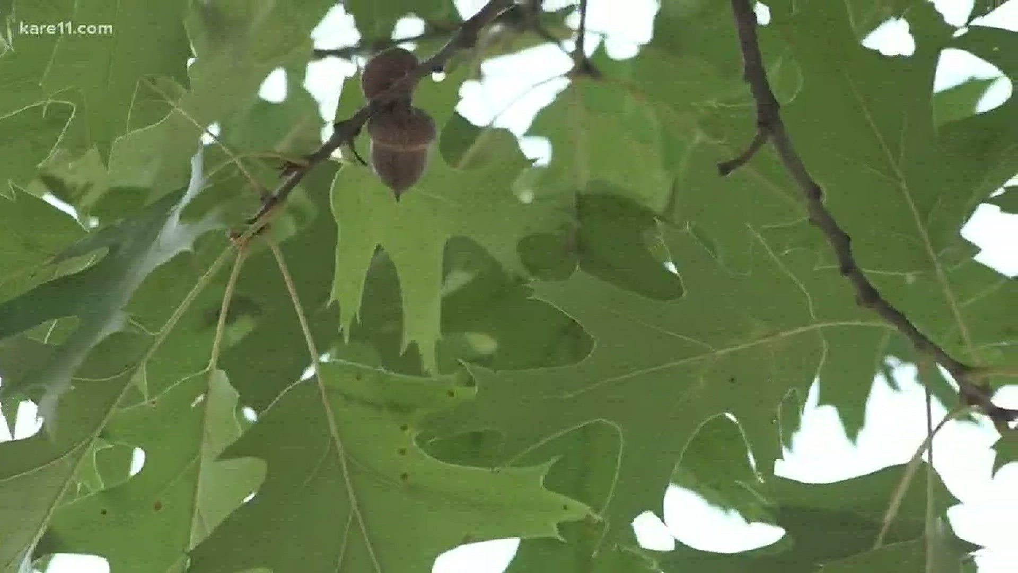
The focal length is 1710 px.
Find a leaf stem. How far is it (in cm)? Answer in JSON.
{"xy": [226, 308], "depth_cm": 45.4}
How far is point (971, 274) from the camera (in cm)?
47.6
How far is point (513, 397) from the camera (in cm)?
42.0
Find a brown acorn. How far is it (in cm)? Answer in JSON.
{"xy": [400, 146], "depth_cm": 43.8}
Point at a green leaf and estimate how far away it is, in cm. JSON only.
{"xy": [666, 367], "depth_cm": 42.9}
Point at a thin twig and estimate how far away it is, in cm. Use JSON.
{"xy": [929, 475], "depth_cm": 42.7}
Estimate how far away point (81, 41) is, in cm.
43.3
